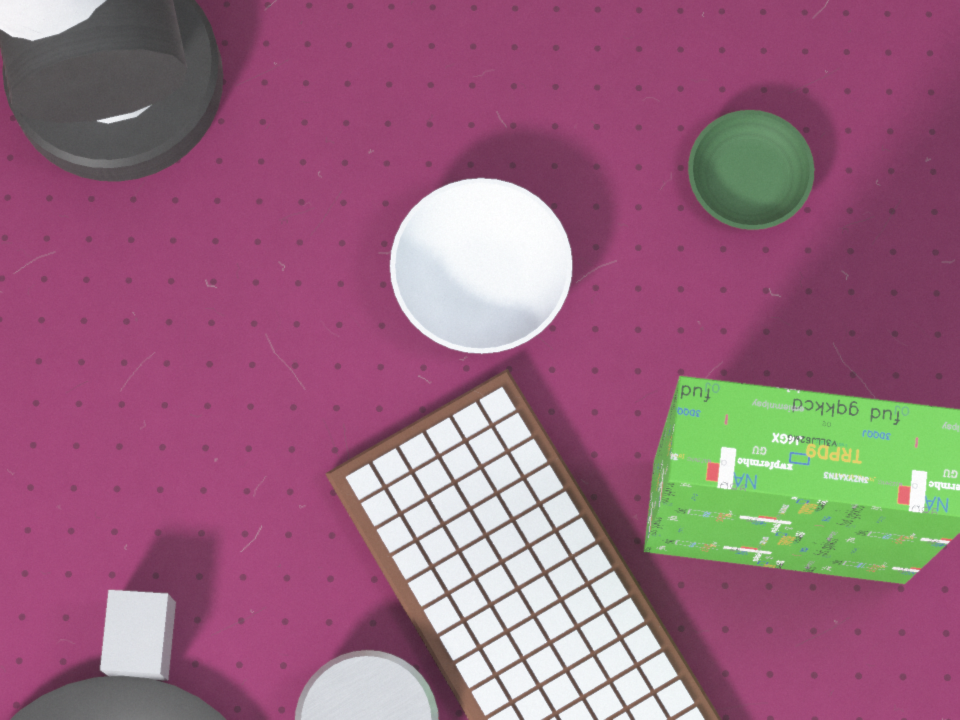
What's the camera depth reading for the block at column 138, row 634, in feet? Just the number.
4.7
What's the z-distance of the box at column 804, row 480 from the camera, in feet? Just the number.
4.1
i need the depth for pixel column 852, row 578
Answer in feet. Just the number.
4.8
The bowl at column 751, row 169 is how far from the block at column 138, row 634, in feet? Just the number.
1.6
What's the z-distance of the bowl at column 751, row 169 from the camera, in feet? Just the number.
5.0
Pixel column 503, row 712 — depth, in feet? Just the number.
4.7
Work out how far pixel column 619, row 703 is from the camera's viewpoint. Answer in feet. Just the number.
4.7
